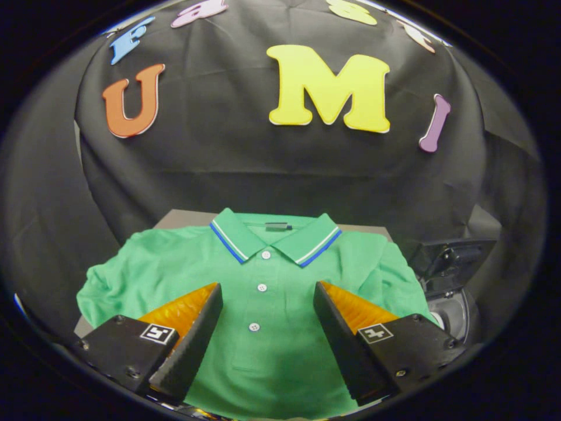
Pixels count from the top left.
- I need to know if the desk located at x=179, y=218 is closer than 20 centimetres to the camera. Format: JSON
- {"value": false}
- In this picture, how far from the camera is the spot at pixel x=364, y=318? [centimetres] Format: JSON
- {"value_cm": 8.4}
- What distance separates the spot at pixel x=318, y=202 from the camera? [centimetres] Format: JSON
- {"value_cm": 64.0}
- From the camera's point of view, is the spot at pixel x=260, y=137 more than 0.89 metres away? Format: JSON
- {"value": false}
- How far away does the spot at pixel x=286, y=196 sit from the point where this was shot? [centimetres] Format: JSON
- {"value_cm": 62.1}
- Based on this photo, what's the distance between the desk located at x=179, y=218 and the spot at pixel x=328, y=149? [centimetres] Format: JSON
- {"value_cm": 44.9}
